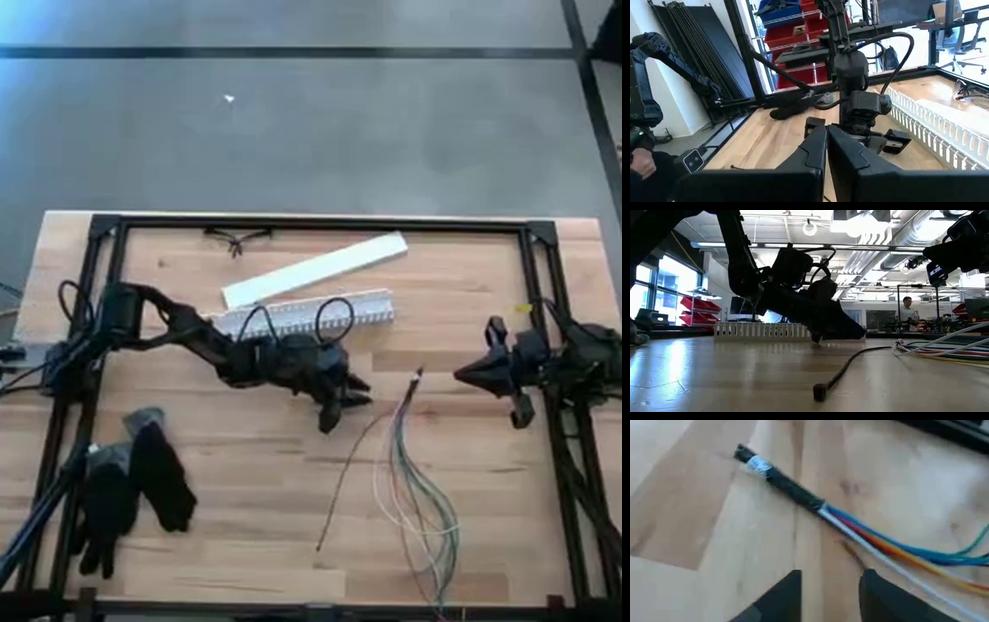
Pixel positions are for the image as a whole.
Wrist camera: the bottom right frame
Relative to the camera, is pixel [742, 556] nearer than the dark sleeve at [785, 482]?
Yep
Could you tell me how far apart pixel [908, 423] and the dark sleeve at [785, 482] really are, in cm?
31.2
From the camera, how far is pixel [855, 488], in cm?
22.6
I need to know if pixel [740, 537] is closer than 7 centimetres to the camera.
Nope
